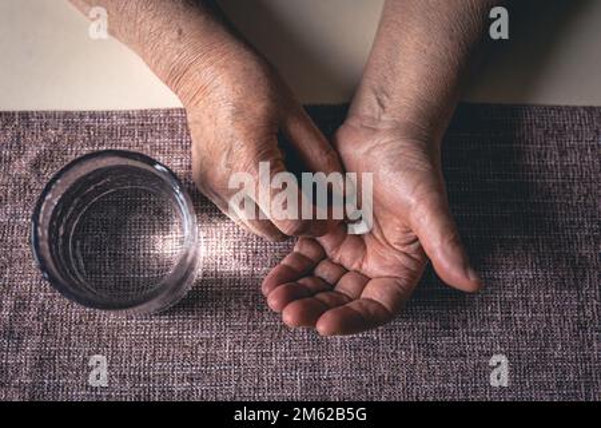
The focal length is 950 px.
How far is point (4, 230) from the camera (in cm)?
47.1
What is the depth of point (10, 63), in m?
0.49
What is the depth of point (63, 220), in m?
0.46
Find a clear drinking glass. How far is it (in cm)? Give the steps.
Location: (116, 233)
Edges: (46, 186), (191, 284)
Size in the image = sqrt((191 - 46)^2 + (284 - 186)^2) = 175 px
Physical size: about 8.5 cm
Depth = focal length * physical size / size in the image = 950 * 8.5 / 175 = 46.1 cm
